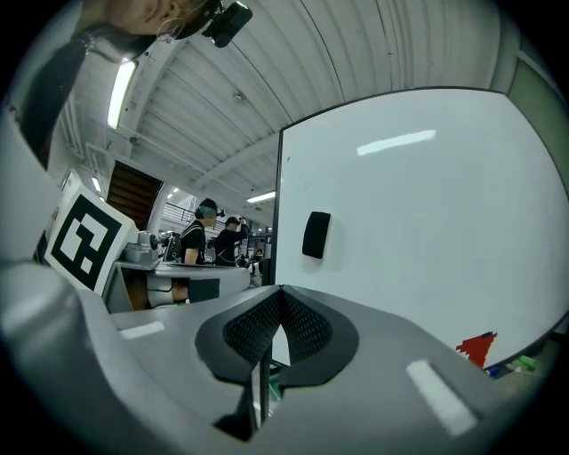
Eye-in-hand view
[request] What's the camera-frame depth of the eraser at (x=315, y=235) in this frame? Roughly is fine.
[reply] About 31 cm from the camera.
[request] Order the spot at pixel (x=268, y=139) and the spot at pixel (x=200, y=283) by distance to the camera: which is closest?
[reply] The closer one is the spot at pixel (x=200, y=283).
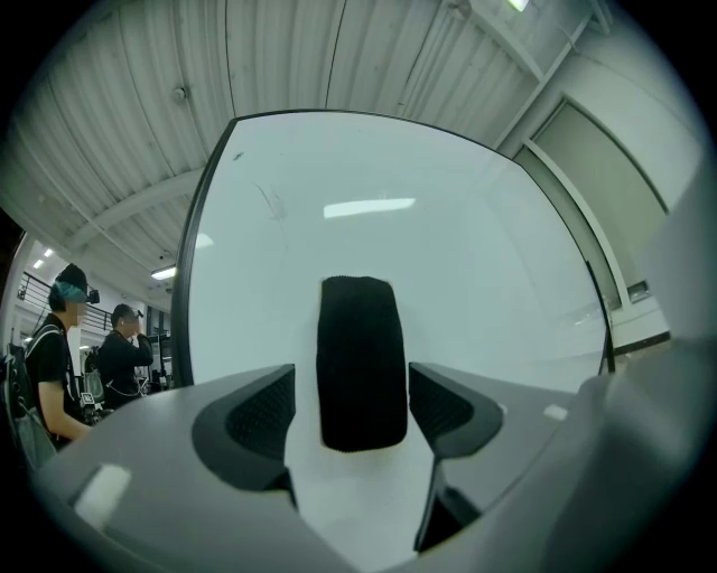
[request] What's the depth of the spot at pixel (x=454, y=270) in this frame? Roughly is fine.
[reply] About 16 cm from the camera.
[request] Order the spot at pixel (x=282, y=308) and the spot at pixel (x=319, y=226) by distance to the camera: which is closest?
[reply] The closer one is the spot at pixel (x=282, y=308).
